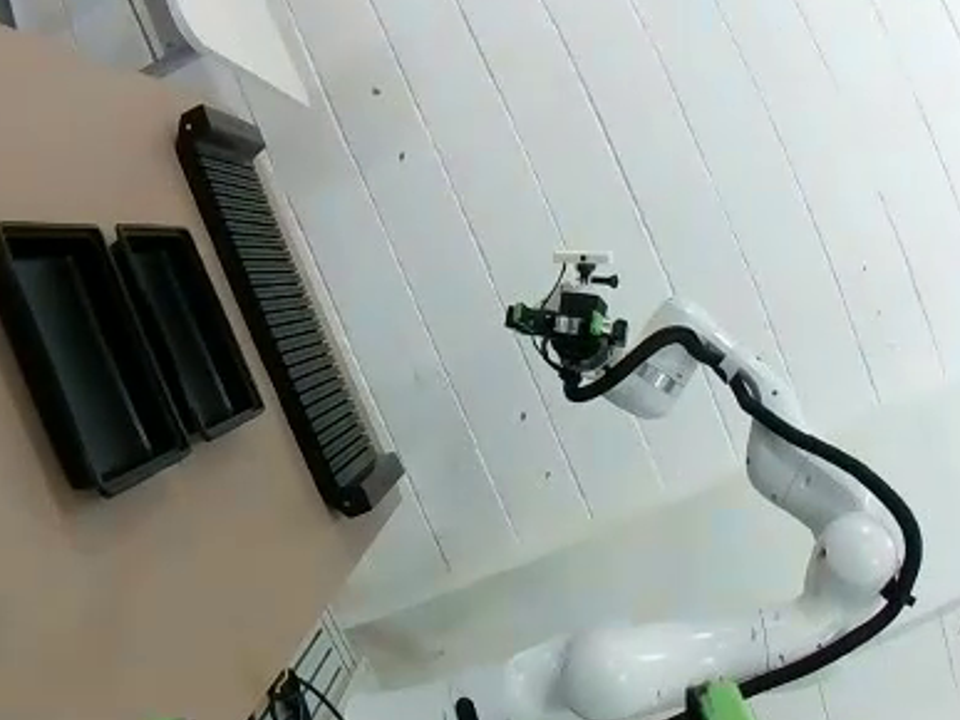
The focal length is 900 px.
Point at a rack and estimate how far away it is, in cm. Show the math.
Pixel: (284, 304)
Opposite edges: (200, 105), (371, 508)
Size in pixels = √((371 - 200)² + (508 - 105)²) = 438 px
Actual size ≈ 48.0 cm
Depth = focal length × actual size / size in pixels = 900 × 48.0 / 438 = 98.6 cm
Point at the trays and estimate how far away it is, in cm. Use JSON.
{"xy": [125, 346], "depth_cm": 63.9}
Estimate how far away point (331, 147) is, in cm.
214.2
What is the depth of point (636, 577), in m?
2.155
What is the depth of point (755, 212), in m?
2.047
